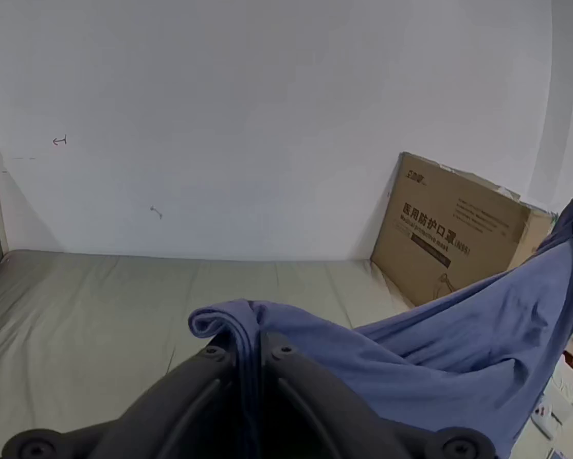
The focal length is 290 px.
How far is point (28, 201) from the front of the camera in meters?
0.711

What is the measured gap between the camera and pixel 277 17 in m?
0.762

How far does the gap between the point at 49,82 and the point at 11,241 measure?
584 millimetres

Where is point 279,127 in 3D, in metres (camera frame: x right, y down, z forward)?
(-0.020, -0.336, 0.927)

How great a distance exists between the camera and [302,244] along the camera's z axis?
1160 mm

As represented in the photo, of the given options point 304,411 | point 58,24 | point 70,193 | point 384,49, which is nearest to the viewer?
point 304,411

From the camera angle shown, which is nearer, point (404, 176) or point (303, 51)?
point (303, 51)

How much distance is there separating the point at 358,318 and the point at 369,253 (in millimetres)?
473

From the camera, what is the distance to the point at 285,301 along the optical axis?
0.901 m

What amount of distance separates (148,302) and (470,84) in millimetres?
1598

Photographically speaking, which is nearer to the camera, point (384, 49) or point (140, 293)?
point (140, 293)

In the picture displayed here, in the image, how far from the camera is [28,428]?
30.3 centimetres

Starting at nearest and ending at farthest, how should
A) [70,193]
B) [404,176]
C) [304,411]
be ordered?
[304,411]
[70,193]
[404,176]

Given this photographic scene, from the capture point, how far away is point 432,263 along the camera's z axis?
3.240 ft

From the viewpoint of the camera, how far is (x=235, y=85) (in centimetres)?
81.9

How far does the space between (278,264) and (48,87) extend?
3.298ft

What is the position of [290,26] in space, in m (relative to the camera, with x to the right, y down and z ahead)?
(0.033, -0.645, 0.790)

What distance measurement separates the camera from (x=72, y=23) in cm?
54.7

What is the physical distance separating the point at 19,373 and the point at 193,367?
2.174 ft

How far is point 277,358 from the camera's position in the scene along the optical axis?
0.088m

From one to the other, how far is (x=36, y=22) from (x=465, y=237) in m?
1.508

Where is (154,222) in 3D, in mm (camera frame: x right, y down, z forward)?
(-440, -21, 912)

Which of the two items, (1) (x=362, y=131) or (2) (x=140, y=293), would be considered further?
(1) (x=362, y=131)
